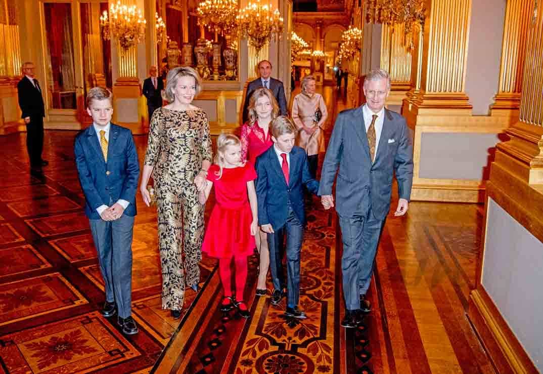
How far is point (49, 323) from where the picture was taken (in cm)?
357

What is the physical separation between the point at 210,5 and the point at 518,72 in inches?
290

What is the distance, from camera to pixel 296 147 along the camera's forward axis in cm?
355

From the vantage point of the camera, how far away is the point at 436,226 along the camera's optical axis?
18.8ft

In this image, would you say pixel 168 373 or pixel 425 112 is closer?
pixel 168 373

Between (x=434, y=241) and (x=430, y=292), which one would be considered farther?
(x=434, y=241)

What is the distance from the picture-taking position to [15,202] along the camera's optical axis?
6.70 metres

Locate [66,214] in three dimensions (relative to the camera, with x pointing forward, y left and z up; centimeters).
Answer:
(618, 240, -32)

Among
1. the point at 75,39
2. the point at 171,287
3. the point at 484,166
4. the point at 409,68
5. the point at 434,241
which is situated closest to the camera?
the point at 171,287

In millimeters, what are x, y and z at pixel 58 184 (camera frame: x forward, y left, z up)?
(7641, 3090, 37)

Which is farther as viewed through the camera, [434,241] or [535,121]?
[434,241]

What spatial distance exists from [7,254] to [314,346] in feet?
10.4

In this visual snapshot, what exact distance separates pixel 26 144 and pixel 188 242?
8.97m

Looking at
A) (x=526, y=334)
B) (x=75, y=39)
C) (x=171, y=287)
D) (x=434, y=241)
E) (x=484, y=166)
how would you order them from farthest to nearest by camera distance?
(x=75, y=39) > (x=484, y=166) > (x=434, y=241) > (x=171, y=287) > (x=526, y=334)

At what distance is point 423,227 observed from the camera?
5.71 metres

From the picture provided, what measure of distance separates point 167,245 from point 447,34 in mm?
4864

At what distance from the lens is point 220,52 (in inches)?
535

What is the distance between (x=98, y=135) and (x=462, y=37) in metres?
5.14

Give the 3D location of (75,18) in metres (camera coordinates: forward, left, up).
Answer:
(13.54, 5.05, 4.31)

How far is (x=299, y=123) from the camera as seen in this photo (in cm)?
631

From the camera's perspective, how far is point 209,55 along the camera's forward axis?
45.2 feet

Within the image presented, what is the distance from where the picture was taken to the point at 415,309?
3.78m

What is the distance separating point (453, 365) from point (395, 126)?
4.86 ft
